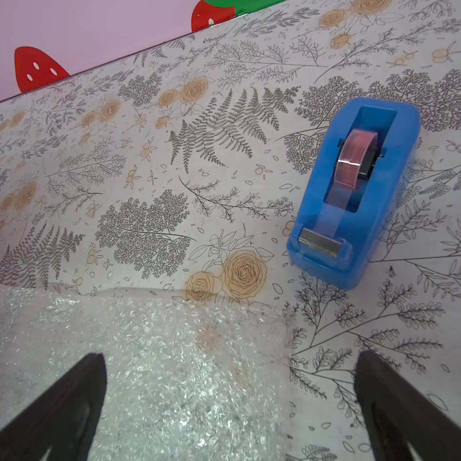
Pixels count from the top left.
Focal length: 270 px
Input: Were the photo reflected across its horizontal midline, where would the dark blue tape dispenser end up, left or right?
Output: right
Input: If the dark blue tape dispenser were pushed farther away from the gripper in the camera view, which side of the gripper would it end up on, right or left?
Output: right
